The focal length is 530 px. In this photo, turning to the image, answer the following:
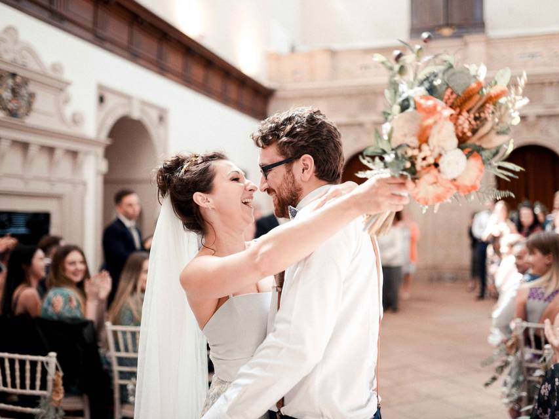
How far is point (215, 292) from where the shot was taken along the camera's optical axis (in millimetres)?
1545

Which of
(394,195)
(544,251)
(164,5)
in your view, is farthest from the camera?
(164,5)

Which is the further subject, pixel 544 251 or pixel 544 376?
pixel 544 251

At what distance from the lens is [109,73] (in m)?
7.48

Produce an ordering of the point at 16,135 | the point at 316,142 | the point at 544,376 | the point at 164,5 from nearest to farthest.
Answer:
the point at 316,142 → the point at 544,376 → the point at 16,135 → the point at 164,5

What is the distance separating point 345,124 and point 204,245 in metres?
11.6

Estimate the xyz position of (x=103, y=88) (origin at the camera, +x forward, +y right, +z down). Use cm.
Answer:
(729, -241, -166)

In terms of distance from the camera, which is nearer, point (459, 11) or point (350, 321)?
point (350, 321)

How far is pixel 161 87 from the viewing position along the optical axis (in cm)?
887

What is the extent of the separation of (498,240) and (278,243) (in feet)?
28.0

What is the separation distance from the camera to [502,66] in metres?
12.2

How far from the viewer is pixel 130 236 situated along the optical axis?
5777 millimetres

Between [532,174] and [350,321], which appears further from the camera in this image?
[532,174]

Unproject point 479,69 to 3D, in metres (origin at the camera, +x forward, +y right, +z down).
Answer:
(1.26, 0.47, -0.33)

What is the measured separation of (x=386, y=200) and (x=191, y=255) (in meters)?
1.10

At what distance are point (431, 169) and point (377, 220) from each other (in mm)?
219

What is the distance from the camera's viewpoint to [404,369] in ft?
17.6

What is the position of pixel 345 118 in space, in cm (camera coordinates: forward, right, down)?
(1303, 162, -224)

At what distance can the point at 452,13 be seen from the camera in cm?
1248

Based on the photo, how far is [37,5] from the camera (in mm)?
6078

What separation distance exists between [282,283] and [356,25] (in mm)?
14532

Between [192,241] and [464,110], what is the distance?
129cm

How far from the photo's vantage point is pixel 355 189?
1.31 m
